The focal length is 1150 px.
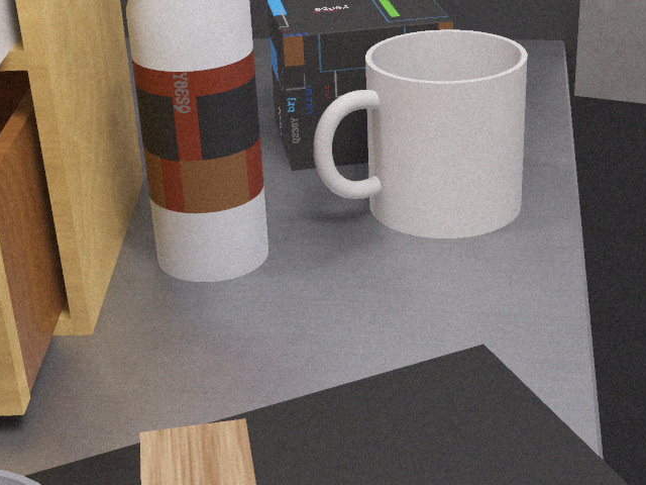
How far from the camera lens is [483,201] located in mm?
621

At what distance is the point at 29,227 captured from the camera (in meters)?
0.511

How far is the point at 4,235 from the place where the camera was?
0.473 meters

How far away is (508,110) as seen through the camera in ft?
1.986

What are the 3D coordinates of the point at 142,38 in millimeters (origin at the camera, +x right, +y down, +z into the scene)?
(-85, -96, 544)

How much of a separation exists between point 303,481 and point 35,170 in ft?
0.625

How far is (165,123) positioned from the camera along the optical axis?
559mm

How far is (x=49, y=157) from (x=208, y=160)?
0.084 meters

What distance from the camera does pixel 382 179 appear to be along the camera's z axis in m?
0.634

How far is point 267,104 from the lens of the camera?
0.817m

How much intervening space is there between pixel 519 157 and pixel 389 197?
75 mm

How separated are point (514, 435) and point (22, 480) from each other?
0.644 feet

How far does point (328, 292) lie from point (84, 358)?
12.6cm

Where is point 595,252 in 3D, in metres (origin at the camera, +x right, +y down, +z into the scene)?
(0.588, 0.021, 2.481)

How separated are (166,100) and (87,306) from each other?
0.106 meters

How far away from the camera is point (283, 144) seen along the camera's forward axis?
0.748m

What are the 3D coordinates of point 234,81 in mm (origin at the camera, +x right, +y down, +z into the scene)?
(-43, -78, 555)

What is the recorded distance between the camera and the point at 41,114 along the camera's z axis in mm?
504
